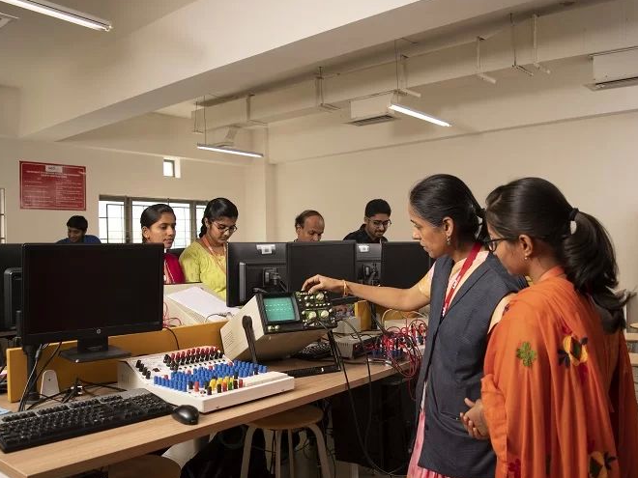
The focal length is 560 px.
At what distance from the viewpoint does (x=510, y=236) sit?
130 centimetres

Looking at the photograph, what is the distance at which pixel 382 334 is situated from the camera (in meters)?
2.33

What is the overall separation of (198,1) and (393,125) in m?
3.60

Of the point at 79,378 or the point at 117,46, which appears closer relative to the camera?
the point at 79,378

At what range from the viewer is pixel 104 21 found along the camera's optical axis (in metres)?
3.37

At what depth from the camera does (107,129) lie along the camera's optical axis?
23.5 ft

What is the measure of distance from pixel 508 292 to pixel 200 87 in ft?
13.0

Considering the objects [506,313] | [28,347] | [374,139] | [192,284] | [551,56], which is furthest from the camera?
[374,139]

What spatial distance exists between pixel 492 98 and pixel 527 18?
1.64 metres

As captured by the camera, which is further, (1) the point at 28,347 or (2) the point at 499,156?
(2) the point at 499,156

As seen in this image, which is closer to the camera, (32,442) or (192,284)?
(32,442)

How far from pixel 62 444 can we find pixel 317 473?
1942mm

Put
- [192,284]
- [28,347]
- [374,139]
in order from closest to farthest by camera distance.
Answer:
[28,347] < [192,284] < [374,139]

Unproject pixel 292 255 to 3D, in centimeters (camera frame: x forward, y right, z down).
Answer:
(240, -12, 7)

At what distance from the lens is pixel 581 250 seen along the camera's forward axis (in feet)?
4.09

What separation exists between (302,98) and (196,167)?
100 inches

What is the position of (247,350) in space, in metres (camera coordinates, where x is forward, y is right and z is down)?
(1.97, -0.25, 0.40)

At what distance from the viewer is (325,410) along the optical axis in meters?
2.80

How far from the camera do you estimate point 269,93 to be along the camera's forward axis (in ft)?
22.7

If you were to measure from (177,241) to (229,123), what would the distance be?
2.26 m

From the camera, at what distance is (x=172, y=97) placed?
5031mm

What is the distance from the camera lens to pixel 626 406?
1.35 meters

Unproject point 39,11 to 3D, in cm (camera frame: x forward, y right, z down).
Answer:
(317, -161, -131)
